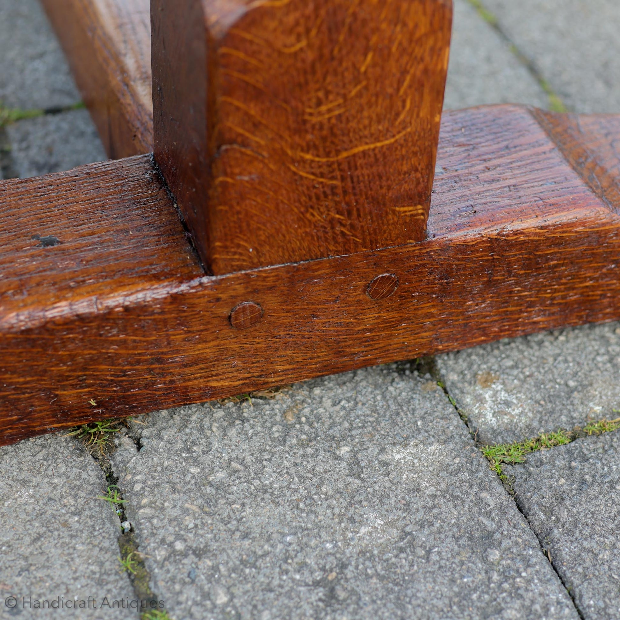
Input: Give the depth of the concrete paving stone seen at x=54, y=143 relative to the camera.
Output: 63.7 cm
